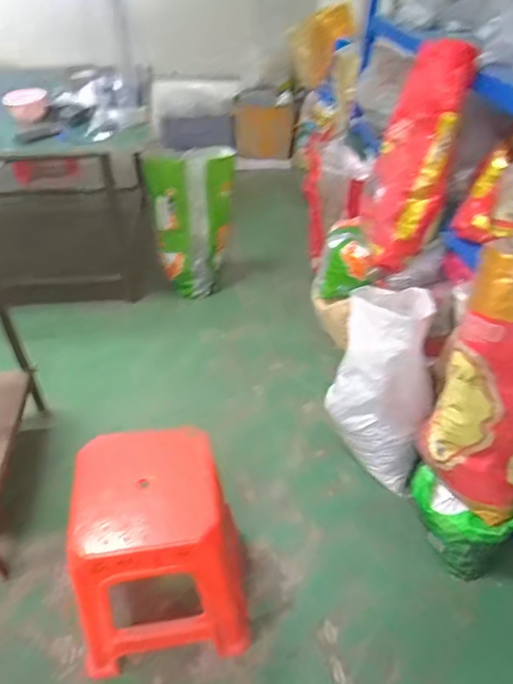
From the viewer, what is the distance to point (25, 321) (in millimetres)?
2001

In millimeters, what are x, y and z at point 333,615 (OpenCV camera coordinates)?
(208, 739, 1324)

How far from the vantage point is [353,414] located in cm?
155.2

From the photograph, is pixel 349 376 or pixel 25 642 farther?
pixel 349 376

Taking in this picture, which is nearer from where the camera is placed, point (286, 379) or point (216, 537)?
point (216, 537)

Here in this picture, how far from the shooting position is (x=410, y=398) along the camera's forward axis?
146.5 centimetres

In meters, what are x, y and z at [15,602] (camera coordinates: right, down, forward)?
(-0.621, 0.671, 1.263)

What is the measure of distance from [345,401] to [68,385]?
38.57 inches

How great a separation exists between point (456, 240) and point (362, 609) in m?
1.292

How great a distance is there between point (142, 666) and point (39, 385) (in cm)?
97.0

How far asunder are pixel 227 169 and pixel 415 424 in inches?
48.75

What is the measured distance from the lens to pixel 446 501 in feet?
4.720

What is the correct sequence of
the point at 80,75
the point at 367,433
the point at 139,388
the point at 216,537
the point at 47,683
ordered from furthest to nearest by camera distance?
the point at 80,75 > the point at 139,388 > the point at 367,433 > the point at 47,683 > the point at 216,537

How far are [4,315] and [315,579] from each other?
3.938ft

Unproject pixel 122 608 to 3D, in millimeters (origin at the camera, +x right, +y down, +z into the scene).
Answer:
(-344, 683, 1256)

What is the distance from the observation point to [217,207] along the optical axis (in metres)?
2.109

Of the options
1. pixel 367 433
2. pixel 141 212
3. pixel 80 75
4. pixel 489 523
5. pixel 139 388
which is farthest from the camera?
pixel 141 212

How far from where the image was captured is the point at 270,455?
157.7 cm

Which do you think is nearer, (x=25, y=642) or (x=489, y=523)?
(x=25, y=642)

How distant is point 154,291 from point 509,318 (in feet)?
5.535

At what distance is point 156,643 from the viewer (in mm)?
1062

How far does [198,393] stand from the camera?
1837mm

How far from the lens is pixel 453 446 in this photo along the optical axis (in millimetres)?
1350
